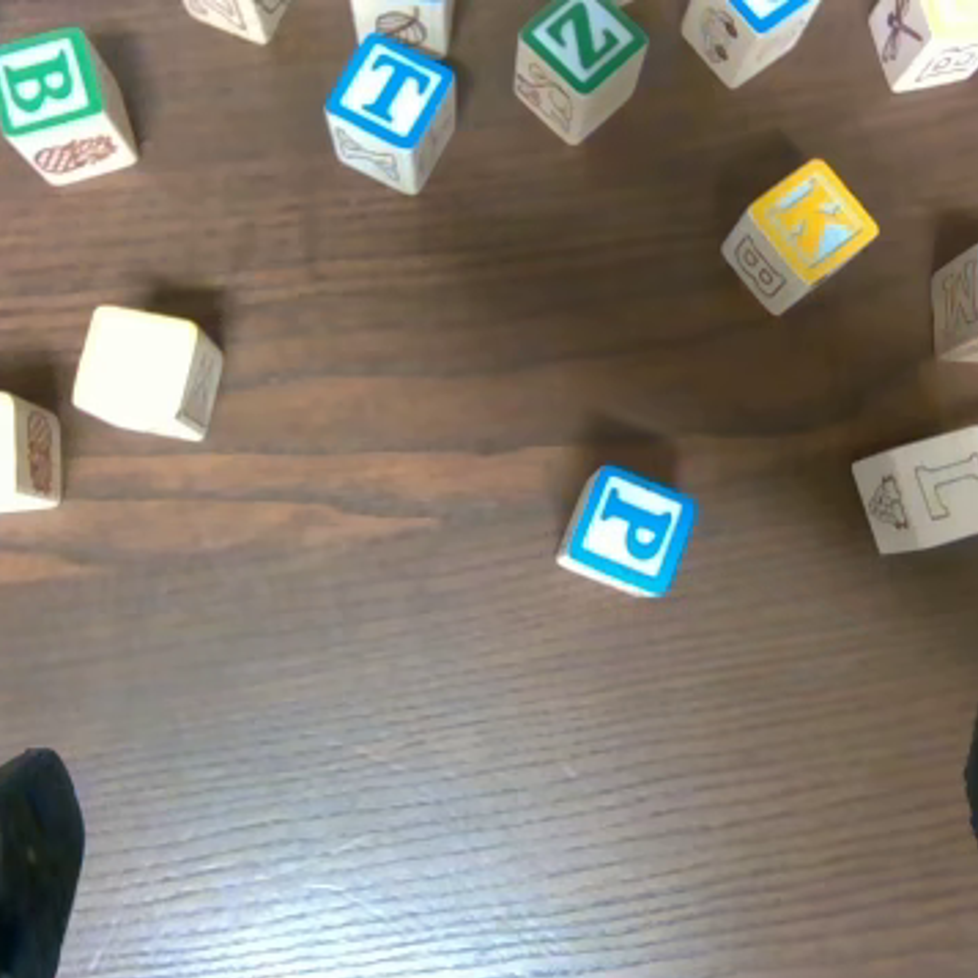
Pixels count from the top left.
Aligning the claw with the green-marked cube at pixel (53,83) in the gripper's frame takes 136mm to the left and 72mm up.
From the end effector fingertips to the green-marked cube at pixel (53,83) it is 263mm.
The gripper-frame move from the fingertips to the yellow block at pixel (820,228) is 93mm to the right, 32mm up and 205mm forward.
